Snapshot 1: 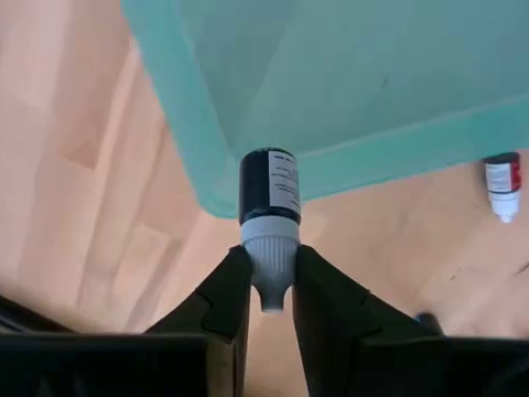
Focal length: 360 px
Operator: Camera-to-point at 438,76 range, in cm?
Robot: 23.3
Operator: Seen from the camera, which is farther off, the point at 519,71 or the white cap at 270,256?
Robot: point at 519,71
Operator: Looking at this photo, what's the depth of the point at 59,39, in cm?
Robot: 24.5
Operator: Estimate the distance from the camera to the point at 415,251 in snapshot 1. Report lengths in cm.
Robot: 28.3
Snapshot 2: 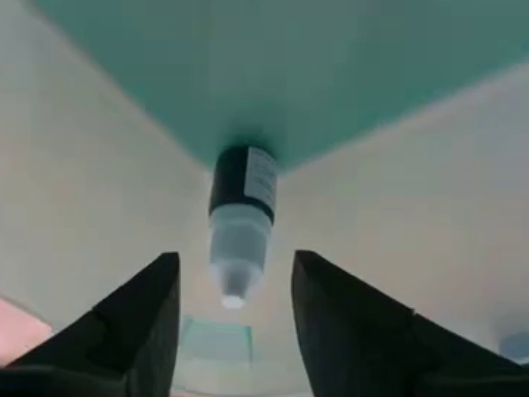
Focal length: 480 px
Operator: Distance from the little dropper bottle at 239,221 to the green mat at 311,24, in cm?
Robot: 5.2
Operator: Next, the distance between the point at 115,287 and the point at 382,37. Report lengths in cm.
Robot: 15.6
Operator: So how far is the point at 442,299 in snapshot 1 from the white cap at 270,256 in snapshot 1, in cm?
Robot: 25.6
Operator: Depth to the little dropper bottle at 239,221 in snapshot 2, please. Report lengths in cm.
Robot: 12.5
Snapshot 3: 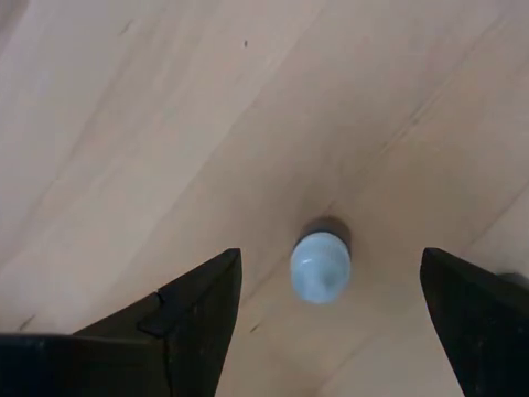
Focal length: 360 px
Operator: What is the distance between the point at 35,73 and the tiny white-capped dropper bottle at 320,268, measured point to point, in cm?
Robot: 13.2
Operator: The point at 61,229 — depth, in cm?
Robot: 15.4
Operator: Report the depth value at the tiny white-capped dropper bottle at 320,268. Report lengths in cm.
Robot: 10.5
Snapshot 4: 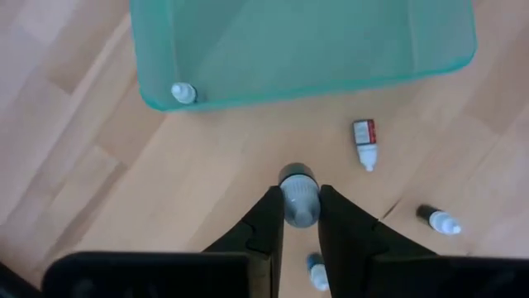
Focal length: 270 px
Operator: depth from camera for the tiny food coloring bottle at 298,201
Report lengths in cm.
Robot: 9.3
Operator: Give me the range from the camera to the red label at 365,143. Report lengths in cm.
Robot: 24.9
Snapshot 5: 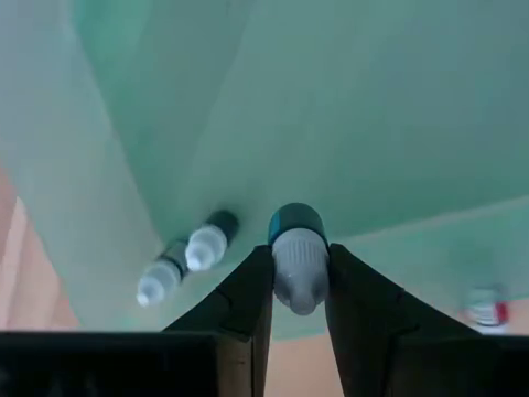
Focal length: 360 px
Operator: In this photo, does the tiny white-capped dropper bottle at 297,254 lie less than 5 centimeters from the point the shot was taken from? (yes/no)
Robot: no
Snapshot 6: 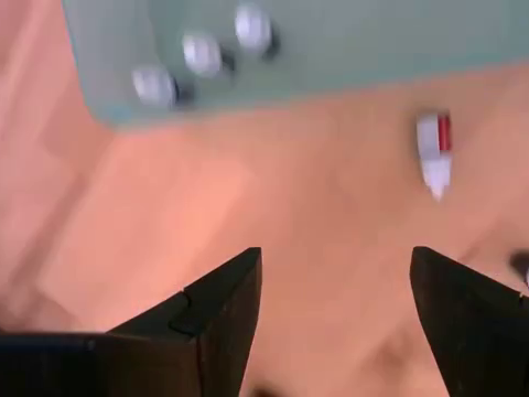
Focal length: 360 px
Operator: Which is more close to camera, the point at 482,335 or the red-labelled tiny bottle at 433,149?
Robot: point at 482,335
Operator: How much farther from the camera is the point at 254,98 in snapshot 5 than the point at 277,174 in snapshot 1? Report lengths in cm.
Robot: 6.8
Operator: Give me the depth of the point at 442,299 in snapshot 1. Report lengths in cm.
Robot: 29.9
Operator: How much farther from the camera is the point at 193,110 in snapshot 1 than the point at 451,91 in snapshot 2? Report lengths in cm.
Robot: 12.6
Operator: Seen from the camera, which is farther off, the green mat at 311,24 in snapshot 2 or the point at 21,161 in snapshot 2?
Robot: point at 21,161 in snapshot 2
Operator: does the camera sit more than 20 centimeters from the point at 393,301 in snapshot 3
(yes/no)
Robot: no
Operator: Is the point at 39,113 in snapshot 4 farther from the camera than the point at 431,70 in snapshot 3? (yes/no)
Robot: yes
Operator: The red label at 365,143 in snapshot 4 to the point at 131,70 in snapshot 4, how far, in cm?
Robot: 23.9
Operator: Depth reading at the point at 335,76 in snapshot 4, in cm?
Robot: 26.3
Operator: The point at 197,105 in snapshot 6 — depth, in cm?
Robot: 23.7
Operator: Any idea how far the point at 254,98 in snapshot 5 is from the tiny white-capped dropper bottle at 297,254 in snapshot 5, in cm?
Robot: 10.7
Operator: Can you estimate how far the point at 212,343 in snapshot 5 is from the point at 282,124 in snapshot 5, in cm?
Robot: 15.3
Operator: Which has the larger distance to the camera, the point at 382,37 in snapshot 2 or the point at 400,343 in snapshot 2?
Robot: point at 382,37 in snapshot 2
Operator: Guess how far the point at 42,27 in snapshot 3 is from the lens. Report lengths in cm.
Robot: 14.1
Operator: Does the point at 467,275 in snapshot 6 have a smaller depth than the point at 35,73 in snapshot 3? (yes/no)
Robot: yes
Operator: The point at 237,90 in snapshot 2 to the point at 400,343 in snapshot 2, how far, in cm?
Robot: 8.4
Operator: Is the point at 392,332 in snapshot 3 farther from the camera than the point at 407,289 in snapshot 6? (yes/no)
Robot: yes
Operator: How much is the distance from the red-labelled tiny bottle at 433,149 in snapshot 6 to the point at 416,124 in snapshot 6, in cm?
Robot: 1.7
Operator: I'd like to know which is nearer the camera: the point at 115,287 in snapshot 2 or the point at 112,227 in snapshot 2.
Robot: point at 112,227 in snapshot 2
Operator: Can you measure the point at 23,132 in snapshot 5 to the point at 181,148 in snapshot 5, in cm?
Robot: 9.7
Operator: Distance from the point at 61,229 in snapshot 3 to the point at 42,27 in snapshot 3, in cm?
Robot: 7.9
